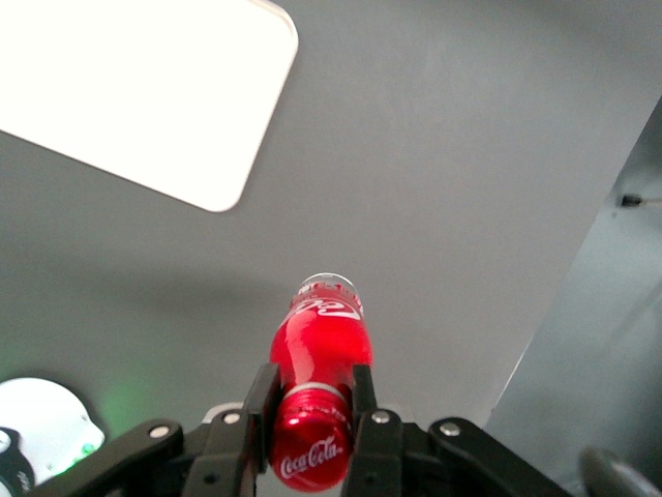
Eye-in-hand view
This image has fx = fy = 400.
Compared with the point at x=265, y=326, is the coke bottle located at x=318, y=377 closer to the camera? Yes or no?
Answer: Yes
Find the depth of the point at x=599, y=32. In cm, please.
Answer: 55.2
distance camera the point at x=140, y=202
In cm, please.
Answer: 52.0
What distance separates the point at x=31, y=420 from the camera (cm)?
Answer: 51.0
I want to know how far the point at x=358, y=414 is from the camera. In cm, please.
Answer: 11.3
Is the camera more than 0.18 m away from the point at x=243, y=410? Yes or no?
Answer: No
